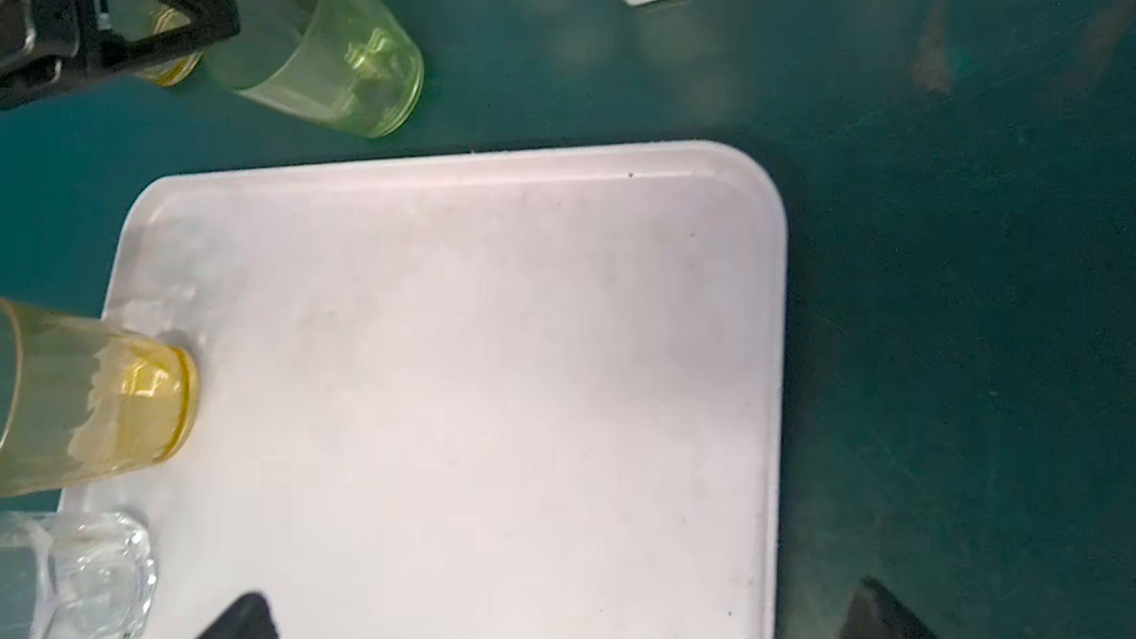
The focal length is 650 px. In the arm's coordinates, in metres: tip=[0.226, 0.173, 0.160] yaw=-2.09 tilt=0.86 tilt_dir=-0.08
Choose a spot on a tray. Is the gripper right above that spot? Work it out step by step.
Tray: pixel (476, 461)
Spot straight below the gripper: (729, 529)
Error right in the picture ≈ -0.101 m
Error up in the picture ≈ 0.021 m
Picture right, in the arm's axes = (cos(yaw), sin(yaw)) = (cos(-2.09), sin(-2.09)) = (-0.496, -0.868)
Picture up, in the arm's axes = (-sin(yaw), cos(yaw)) = (0.868, -0.496)
Move = error right · picture right + error up · picture up = -0.101 · (-0.496, -0.868) + 0.021 · (0.868, -0.496) = (0.068, 0.077) m
Target = tip + move = (0.226, 0.173) + (0.068, 0.077) = (0.294, 0.250) m
Distance to move = √(0.068² + 0.077²) = 0.103 m
Lined up (within 0.02 m)? 0.103 ≥ 0.02, so no
